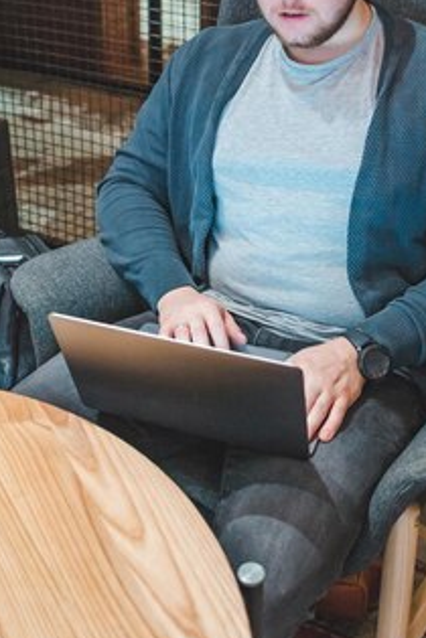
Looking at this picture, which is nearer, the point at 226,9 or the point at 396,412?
the point at 396,412

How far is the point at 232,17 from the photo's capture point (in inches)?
67.0

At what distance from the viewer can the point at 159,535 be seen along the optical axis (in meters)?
1.06

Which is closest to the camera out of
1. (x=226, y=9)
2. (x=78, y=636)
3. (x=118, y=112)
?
(x=78, y=636)

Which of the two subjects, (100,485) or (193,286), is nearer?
(100,485)

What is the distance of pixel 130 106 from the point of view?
11.6 feet

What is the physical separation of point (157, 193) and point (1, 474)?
0.67 metres

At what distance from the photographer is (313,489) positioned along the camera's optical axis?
1266 millimetres

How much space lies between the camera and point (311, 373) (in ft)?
4.37

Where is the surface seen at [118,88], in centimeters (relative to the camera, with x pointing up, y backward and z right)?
(81, -353, -33)

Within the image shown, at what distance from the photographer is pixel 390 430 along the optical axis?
1386 millimetres

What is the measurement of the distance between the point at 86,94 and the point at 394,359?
251 cm

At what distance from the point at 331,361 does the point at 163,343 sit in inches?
11.0

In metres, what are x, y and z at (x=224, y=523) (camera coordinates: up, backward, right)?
(-0.24, -1.25, 0.01)

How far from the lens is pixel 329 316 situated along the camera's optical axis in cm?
150

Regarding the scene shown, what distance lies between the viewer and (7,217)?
8.77ft

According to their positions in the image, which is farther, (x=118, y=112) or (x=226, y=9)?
(x=118, y=112)

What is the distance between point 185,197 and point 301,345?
1.05ft

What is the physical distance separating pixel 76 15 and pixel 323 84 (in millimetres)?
2299

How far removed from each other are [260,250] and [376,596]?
64 centimetres

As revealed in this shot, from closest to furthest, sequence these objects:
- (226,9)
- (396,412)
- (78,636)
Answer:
1. (78,636)
2. (396,412)
3. (226,9)

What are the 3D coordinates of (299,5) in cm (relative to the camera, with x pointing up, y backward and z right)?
(44, -139, 12)

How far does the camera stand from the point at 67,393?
143cm
